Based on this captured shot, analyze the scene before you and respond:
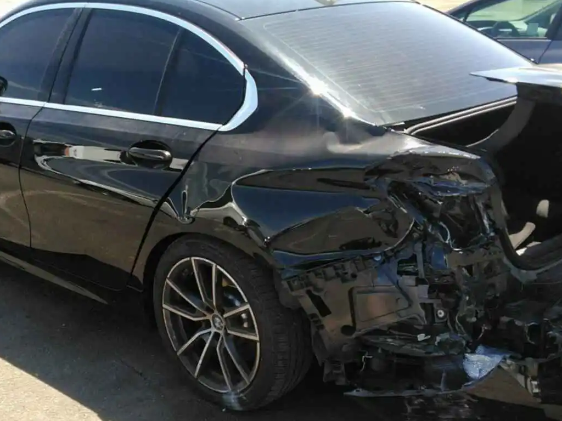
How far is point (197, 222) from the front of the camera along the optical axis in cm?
314

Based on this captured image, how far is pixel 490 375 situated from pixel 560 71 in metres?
1.23

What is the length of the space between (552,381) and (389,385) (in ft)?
1.82

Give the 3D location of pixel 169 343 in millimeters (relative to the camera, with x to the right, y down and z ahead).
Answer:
(-486, 582, 3472)

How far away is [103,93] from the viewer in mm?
3653

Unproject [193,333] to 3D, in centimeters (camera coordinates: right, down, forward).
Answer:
(-38, 53, 342)

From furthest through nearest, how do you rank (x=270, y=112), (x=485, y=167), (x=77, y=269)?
(x=77, y=269), (x=270, y=112), (x=485, y=167)

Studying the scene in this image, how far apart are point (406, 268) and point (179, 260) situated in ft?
3.46

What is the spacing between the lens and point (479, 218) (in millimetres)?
2601

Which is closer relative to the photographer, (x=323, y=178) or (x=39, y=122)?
(x=323, y=178)

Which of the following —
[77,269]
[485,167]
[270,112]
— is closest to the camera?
[485,167]

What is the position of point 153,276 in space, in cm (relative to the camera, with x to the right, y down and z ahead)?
(-56, 29, 350)

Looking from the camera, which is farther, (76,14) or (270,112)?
(76,14)

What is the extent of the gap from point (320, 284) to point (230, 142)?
0.68 metres

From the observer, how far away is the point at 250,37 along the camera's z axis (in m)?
3.25

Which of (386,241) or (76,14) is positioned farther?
(76,14)

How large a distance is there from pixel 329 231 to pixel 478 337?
0.61 m

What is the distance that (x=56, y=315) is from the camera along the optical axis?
4.29m

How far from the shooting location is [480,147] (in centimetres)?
327

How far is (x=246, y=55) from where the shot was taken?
3.21 metres

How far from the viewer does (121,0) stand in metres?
3.74

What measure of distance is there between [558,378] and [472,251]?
18.8 inches

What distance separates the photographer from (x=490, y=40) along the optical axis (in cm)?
411
